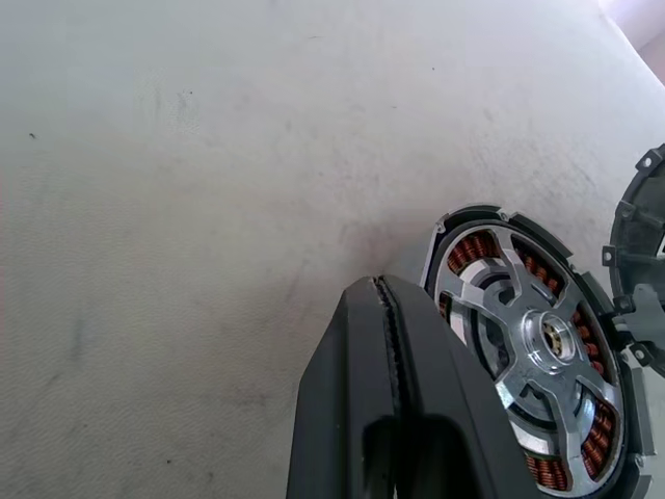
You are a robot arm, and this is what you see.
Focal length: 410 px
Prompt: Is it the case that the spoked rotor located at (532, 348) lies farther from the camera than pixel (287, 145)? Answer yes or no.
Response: no

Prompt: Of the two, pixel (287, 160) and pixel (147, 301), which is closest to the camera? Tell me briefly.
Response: Going with pixel (147, 301).

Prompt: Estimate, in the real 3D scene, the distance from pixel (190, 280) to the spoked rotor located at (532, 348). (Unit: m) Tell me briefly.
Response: About 0.103 m.

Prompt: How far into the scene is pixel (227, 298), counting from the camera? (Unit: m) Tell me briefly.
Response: About 0.117 m.

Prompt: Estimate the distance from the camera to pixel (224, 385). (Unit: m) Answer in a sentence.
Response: It's about 0.106 m away.

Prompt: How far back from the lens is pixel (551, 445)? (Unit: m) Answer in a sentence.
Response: It's about 0.114 m away.

